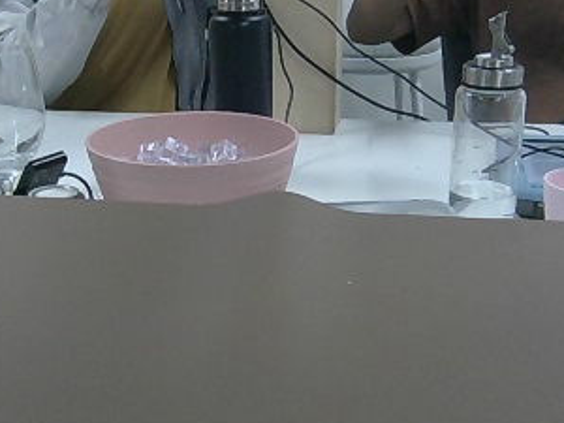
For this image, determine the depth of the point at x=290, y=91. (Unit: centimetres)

Depth: 117.3 cm.

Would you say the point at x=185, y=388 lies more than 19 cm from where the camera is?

Yep.

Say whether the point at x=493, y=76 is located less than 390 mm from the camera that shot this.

Nope.

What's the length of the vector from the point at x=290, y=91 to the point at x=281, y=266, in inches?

roughly 27.5 in

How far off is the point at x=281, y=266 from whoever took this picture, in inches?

Around 19.8 in.

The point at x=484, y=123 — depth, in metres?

Maybe 0.766 m.

